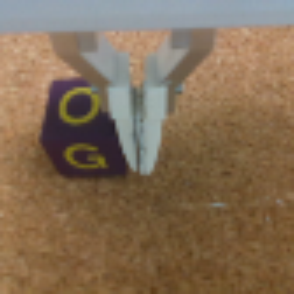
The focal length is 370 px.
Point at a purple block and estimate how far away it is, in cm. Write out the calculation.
Position in the image: (92, 148)
Edge pixels: (43, 126), (113, 126)
Size in pixels = 113 - 43 = 70 px
True size ~ 3.0 cm
Depth = focal length * true size / size in pixels = 370 * 3.0 / 70 = 15.9 cm
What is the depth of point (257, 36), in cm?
25.3
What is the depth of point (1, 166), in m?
0.19
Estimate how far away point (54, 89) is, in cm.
16.6
